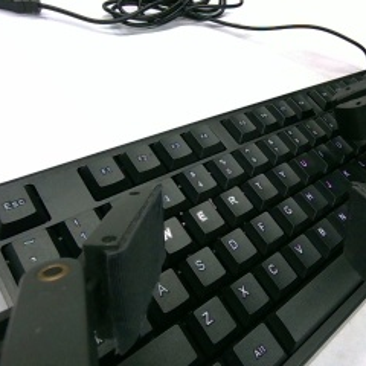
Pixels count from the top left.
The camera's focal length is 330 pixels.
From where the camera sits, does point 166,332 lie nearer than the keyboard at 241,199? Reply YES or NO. YES
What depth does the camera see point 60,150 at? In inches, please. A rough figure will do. 7 in
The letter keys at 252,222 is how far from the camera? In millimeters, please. 156 mm
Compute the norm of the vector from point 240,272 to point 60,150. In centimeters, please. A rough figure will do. 11 cm
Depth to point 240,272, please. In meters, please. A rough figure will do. 0.14 m
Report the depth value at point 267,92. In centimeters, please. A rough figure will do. 26 cm
